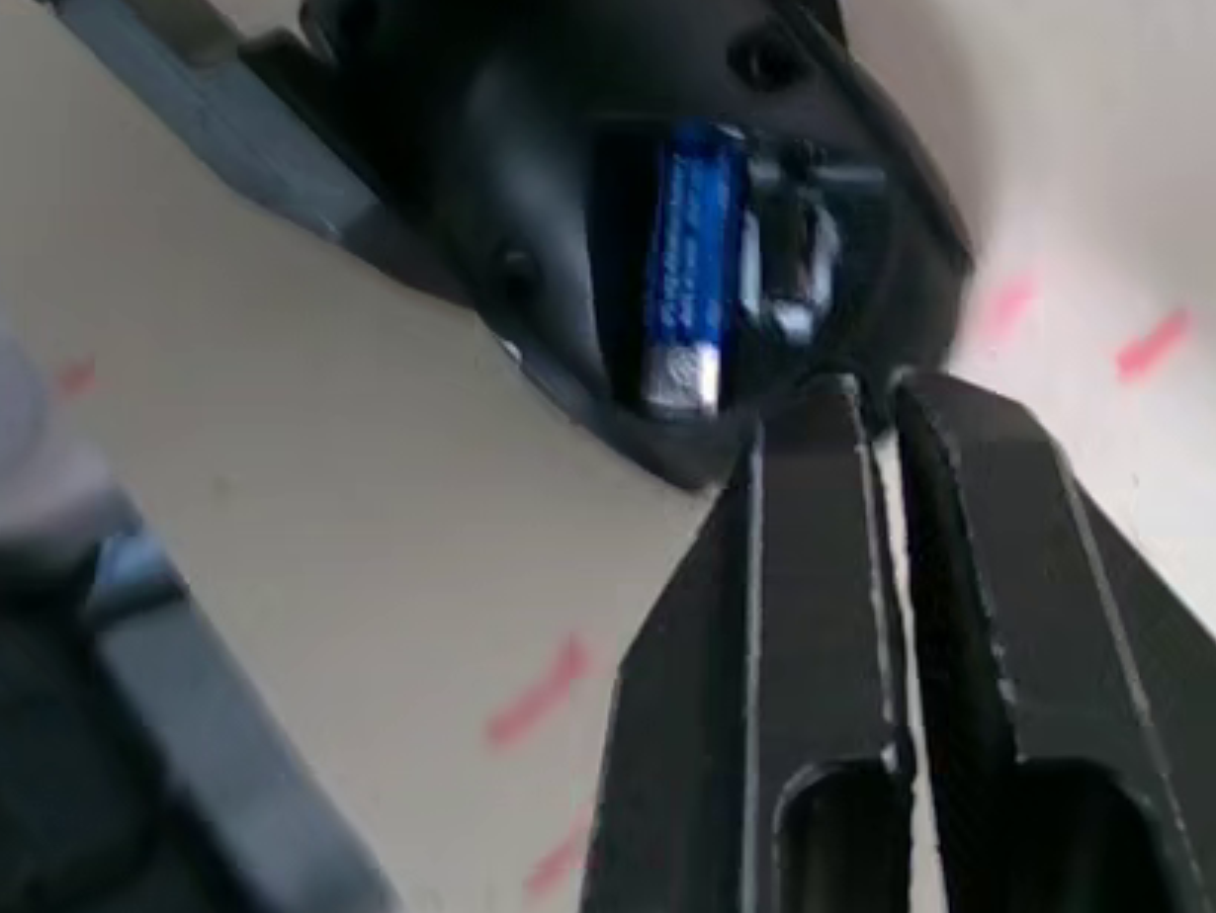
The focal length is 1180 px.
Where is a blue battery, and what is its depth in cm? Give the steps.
Position in the image: (704, 161)
Edge pixels: (676, 413), (708, 124)
Size in the image = sqrt((708 - 676)**2 + (413 - 124)**2) = 291 px
True size ~ 3.9 cm
Depth = focal length * true size / size in the image = 1180 * 3.9 / 291 = 15.8 cm
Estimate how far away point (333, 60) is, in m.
0.173
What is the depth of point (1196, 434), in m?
0.163
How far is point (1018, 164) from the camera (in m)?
0.172
